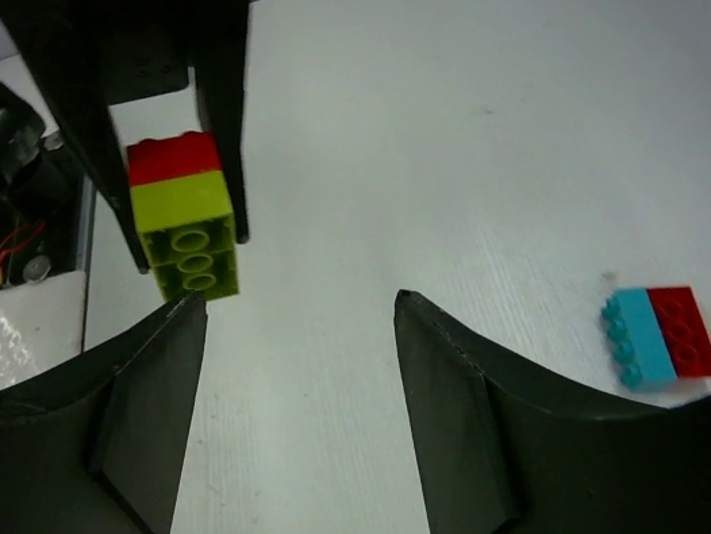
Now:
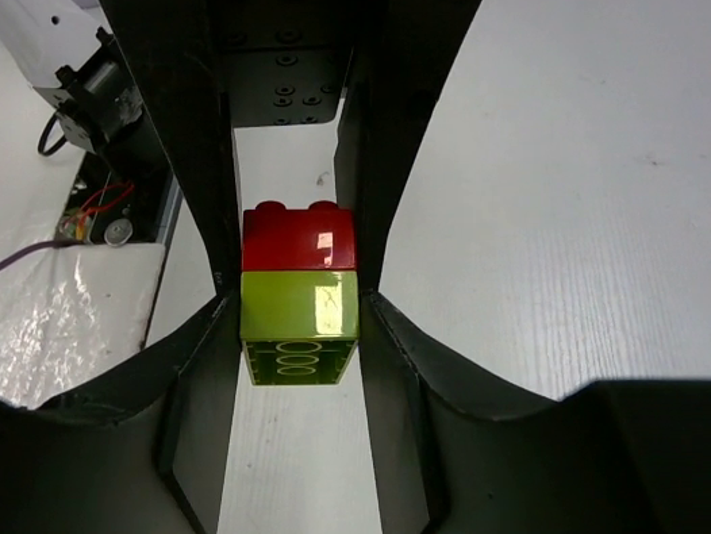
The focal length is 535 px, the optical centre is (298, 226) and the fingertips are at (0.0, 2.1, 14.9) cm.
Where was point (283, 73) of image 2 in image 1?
[137, 44]
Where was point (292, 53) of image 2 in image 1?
[139, 24]
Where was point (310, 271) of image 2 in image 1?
[185, 176]
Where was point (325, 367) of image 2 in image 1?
[221, 271]
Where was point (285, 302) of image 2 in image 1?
[169, 201]
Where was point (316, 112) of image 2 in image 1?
[173, 79]
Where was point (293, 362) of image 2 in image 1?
[193, 268]
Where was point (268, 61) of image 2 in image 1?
[123, 36]
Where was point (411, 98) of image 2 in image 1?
[226, 30]
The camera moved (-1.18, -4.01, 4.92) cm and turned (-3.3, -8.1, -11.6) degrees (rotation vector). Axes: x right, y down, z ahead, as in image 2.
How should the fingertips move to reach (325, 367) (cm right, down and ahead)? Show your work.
In image 1: (221, 271)
Lens distortion: small
Without the rotation = (221, 271) rotated by (3.3, 8.1, 11.6) degrees = (293, 231)
Parallax in y = 231 - 367 = -136 px
Pixels from centre = 231 - 226 = 5 px
Depth = (focal length * move down - pixels from centre * move ahead) / parallax = (535 * (-4.01) - 5 * 4.92) / (-136) = (-2145.35 - 24.6) / (-136) = -2169.95 / (-136) = 16.0 cm
Right of the camera = (x - centre x) * depth / focal length = (325 - 298) * 16.0 / 535 = 0.8 cm
Down from the camera = (y - centre y) * depth / focal length = (367 - 226) * 16.0 / 535 = 4.2 cm
From the fingertips = (right, down, depth) - fingertips = (0.8, 4.2, 16.0) - (0.0, 2.1, 14.9) = (0.8, 2.1, 1.1) cm
Would the fingertips close on that exact spot? no
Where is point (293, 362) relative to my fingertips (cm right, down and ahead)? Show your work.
In image 1: (193, 268)
Lens distortion: small
Without the rotation = (193, 268) rotated by (3.3, 8.1, 11.6) degrees = (267, 223)
Parallax in y = 223 - 362 = -139 px
Pixels from centre = 223 - 226 = -3 px
Depth = (focal length * move down - pixels from centre * move ahead) / parallax = (535 * (-4.01) - (-3) * 4.92) / (-139) = (-2145.35 - (-14.76)) / (-139) = -2130.59 / (-139) = 15.3 cm
Right of the camera = (x - centre x) * depth / focal length = (293 - 298) * 15.3 / 535 = -0.1 cm
Down from the camera = (y - centre y) * depth / focal length = (362 - 226) * 15.3 / 535 = 3.9 cm
From the fingertips = (right, down, depth) - fingertips = (-0.1, 3.9, 15.3) - (0.0, 2.1, 14.9) = (-0.1, 1.8, 0.4) cm
Would the fingertips close on that exact spot? maybe
